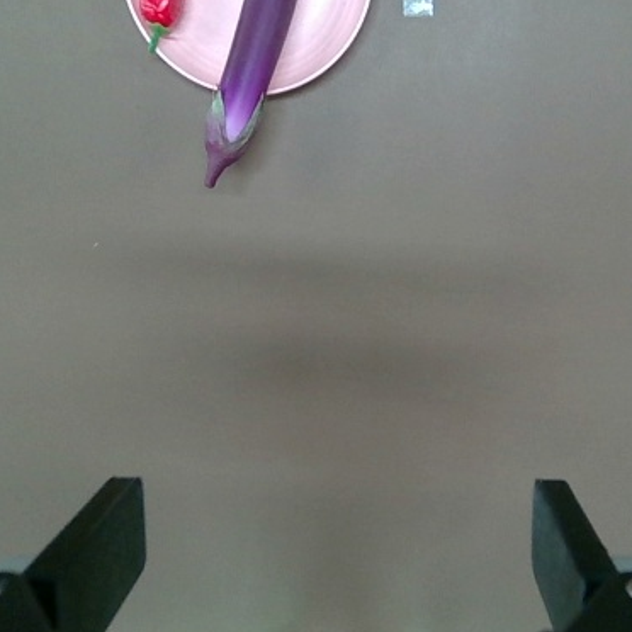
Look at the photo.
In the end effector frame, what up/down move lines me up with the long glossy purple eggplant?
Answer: up 0.214 meters
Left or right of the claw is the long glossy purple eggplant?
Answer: left
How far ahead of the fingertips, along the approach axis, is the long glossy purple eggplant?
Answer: approx. 0.351 meters
